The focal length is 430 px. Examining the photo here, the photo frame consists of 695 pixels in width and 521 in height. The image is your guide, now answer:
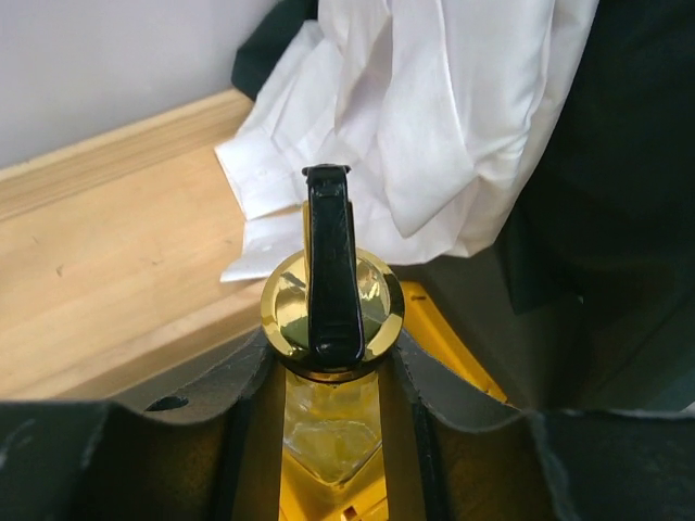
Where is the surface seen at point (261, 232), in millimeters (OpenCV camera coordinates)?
(-85, -31, 422)

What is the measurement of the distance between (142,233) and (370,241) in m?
0.242

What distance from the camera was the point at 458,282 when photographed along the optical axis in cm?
41.1

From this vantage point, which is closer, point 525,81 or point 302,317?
point 302,317

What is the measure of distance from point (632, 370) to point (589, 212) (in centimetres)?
9.6

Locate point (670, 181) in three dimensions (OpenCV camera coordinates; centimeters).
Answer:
(14.6, -3.7, 19.0)

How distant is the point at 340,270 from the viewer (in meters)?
0.099

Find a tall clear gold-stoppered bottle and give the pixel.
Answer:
(331, 302)

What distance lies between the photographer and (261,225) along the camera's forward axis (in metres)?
0.427

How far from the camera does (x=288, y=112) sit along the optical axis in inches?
17.67

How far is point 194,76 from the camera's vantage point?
448 millimetres

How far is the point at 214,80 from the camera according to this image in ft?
1.517

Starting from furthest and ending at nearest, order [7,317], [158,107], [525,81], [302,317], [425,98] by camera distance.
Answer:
1. [158,107]
2. [7,317]
3. [425,98]
4. [525,81]
5. [302,317]

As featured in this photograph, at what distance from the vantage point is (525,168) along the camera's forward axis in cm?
21.8

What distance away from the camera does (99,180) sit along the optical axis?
444 millimetres

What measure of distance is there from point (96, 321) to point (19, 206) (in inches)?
6.18

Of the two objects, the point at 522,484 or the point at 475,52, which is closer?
the point at 522,484

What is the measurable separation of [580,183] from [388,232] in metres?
0.134
